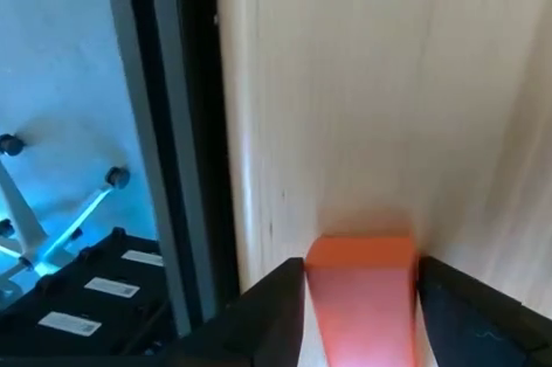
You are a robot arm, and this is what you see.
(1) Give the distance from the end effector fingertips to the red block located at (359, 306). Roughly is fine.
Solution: My estimate: 1 cm.
